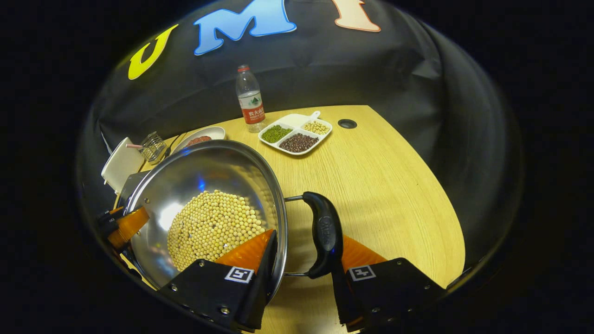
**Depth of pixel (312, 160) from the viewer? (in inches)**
12.1 in

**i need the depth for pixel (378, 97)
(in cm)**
44.2 cm

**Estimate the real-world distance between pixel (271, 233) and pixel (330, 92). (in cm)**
51.3 cm

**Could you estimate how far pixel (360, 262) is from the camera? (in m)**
0.070 m

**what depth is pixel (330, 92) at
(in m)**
0.442 m

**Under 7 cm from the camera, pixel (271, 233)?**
No

